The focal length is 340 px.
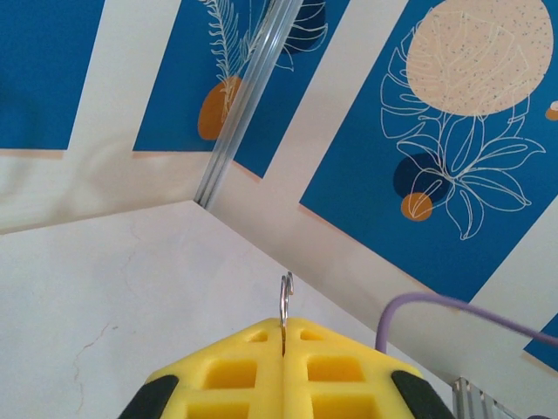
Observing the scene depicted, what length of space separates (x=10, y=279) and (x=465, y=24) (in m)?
0.843

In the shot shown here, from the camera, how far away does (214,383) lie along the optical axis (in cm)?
7.2

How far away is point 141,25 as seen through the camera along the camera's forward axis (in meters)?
0.515

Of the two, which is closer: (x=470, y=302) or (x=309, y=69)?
(x=470, y=302)

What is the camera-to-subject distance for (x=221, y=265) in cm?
67.8

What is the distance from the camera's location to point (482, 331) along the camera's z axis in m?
0.692

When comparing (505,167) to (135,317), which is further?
(505,167)

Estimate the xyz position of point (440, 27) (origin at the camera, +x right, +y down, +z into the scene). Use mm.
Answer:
(311, -350, 655)

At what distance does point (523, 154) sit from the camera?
0.625 metres

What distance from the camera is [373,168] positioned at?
2.436 ft

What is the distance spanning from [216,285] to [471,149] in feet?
1.799

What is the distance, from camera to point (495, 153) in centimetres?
64.4

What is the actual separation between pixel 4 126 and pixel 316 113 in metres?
0.566

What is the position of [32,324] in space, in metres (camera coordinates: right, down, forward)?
(-0.288, 0.134, 0.396)

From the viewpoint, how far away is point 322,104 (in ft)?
2.531

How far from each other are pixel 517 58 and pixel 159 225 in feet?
2.449

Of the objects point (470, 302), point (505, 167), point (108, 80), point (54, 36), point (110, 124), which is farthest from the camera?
point (470, 302)
